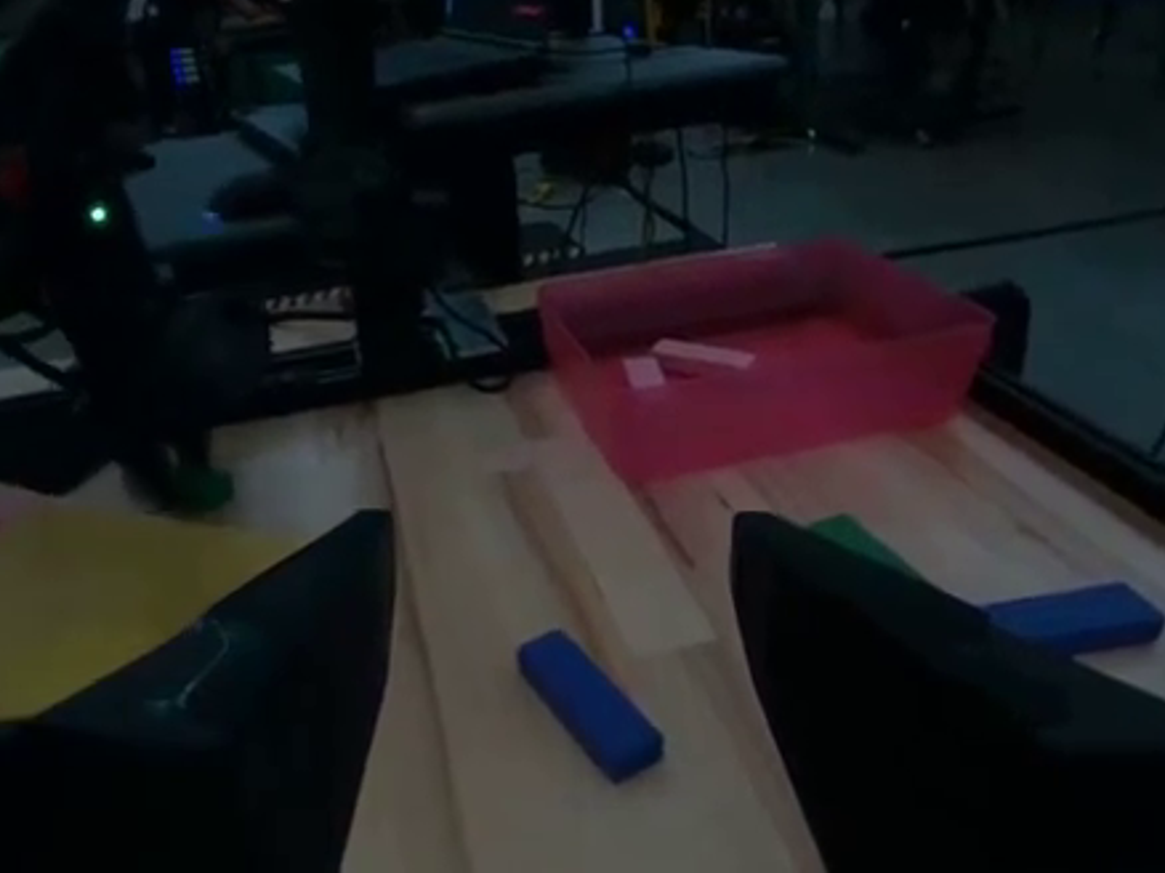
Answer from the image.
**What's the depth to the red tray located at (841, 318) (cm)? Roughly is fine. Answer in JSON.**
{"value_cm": 67}

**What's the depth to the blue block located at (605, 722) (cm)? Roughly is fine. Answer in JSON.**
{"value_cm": 35}

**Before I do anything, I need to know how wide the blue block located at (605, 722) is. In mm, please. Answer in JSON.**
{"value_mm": 28}

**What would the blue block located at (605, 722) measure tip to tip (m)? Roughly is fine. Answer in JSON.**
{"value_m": 0.07}

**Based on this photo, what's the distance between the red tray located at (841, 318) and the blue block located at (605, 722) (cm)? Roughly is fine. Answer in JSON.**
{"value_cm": 44}

